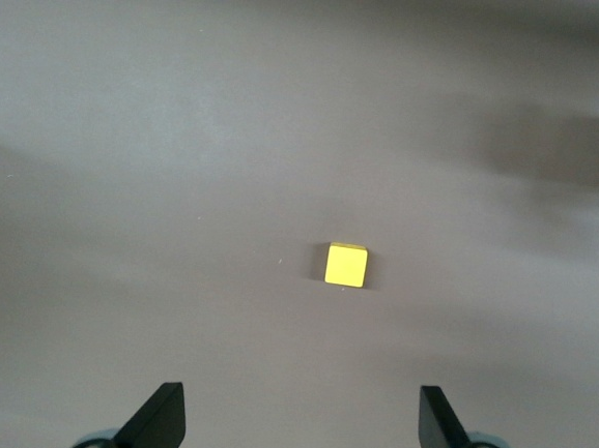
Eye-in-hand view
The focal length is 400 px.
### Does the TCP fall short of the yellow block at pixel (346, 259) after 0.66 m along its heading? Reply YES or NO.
NO

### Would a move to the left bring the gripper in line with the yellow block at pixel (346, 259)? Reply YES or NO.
NO

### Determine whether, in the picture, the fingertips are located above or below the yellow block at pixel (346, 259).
below

